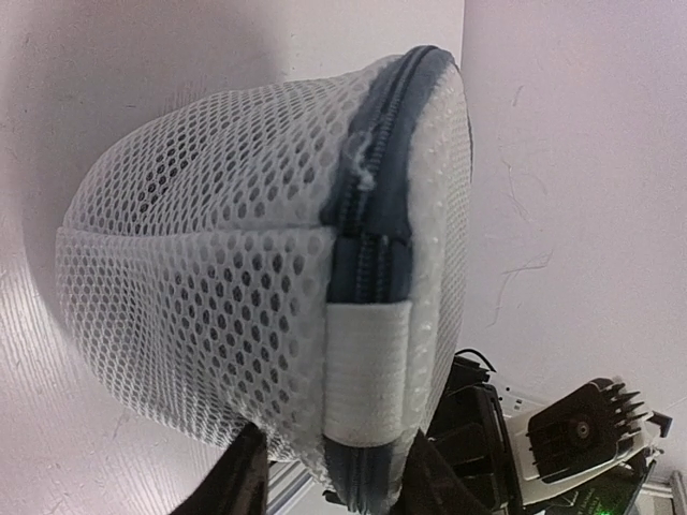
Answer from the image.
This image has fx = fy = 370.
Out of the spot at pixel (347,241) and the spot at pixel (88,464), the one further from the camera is the spot at pixel (88,464).
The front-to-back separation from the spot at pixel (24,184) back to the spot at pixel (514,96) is 48.8 cm.
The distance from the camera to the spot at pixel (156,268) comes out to 8.7 cm.
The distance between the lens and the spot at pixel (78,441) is 14.2 cm.
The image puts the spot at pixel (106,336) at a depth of 10.7 cm.
